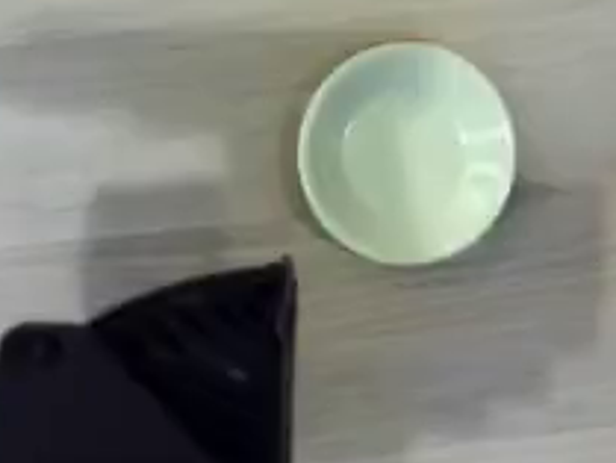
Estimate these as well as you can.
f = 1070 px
**Determine whether the spot at pixel (478, 293) is located at a distance greater than 76 cm from the camera. Write 1 for yes and 0 for no.**
0

**Give me the depth of the yellow-green dish at pixel (405, 151).**
about 39 cm

**I want to know how far the spot at pixel (570, 151) is from the camera.**
about 41 cm

**The spot at pixel (240, 210): more than 90 cm from the lens or not? Write 1 for yes and 0 for no.**
0

**Where along the depth axis is the spot at pixel (331, 420), counting from the camera?**
about 40 cm

